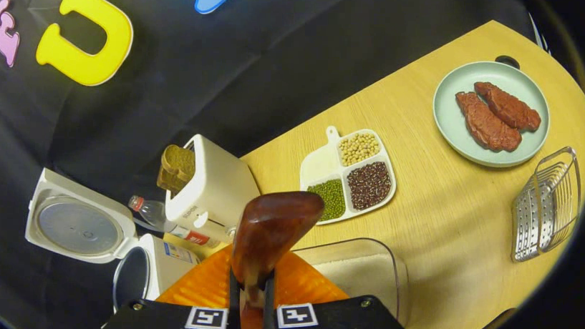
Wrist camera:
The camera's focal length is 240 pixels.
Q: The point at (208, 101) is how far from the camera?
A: I'd say 53.6 centimeters.
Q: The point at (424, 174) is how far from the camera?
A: I'd say 28.9 centimeters.
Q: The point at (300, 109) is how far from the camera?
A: I'd say 57.6 centimeters.
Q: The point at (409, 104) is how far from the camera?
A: I'd say 36.5 centimeters.
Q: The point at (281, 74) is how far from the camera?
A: I'd say 50.5 centimeters.
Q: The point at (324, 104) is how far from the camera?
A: I'd say 56.8 centimeters.
